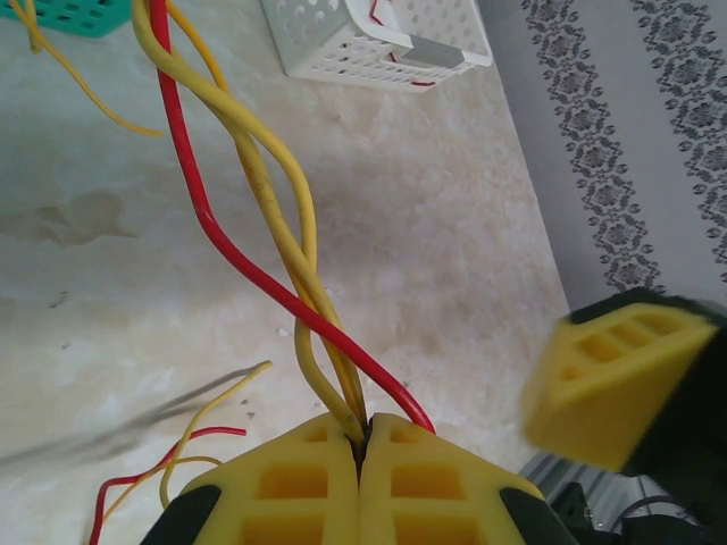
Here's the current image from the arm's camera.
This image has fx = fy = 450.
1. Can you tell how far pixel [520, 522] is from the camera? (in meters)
Its depth is about 0.056 m.
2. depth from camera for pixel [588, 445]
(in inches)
The depth is 5.1 in.
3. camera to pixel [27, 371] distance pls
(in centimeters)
Pixel [27, 371] sits about 19.3 cm away.
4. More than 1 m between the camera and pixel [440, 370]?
no
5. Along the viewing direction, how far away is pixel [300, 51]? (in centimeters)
Depth: 32.8 cm.
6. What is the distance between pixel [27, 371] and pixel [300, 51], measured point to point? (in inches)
My estimate is 10.5 in.
